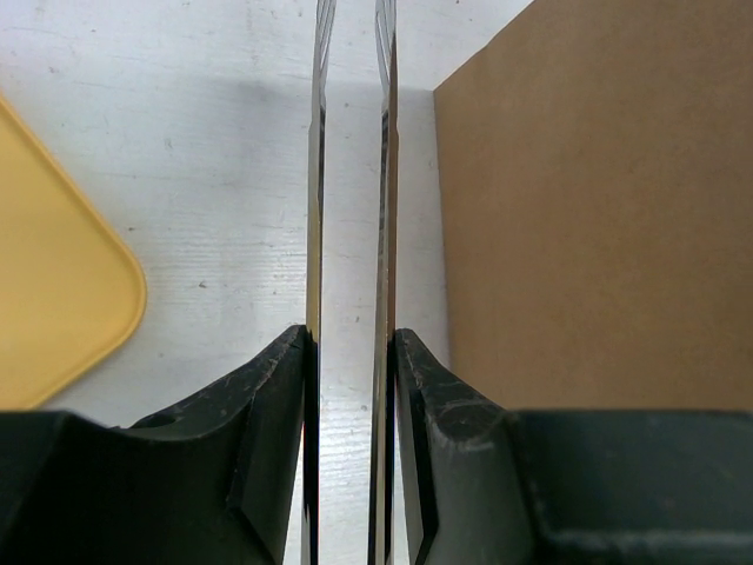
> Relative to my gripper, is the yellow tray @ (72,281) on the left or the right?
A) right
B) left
B)
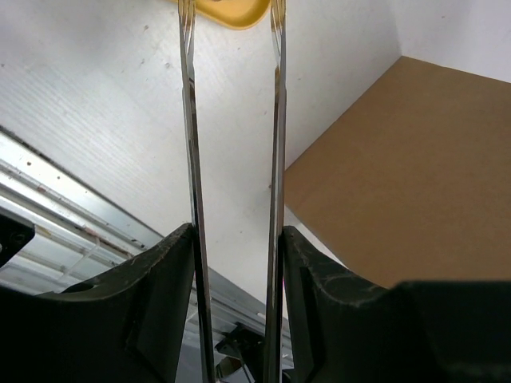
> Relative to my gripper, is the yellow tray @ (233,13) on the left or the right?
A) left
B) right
A)
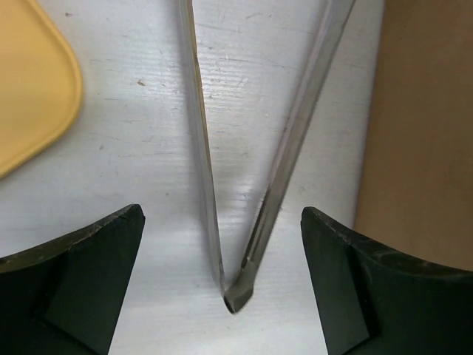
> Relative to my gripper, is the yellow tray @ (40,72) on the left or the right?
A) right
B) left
B)
